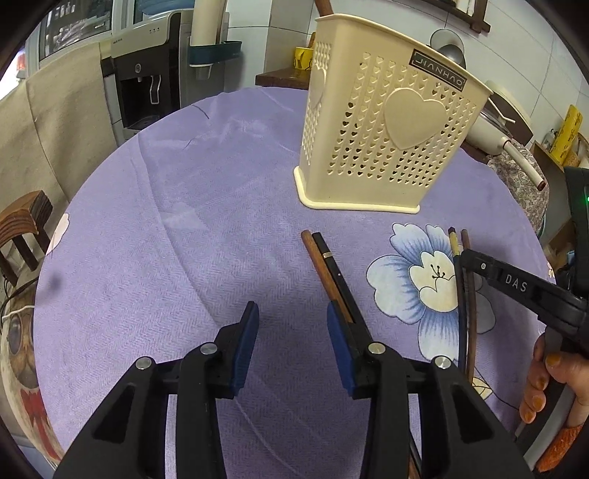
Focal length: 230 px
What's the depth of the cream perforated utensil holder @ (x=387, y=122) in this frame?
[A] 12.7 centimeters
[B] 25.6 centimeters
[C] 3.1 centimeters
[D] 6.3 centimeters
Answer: A
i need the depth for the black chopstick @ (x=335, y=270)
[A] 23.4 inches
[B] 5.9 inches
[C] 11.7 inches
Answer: B
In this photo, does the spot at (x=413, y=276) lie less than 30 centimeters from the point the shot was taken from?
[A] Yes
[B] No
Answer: A
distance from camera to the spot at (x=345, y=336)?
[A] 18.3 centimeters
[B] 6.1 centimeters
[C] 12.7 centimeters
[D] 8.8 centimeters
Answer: D
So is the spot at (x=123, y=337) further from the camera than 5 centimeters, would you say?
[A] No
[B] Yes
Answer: B
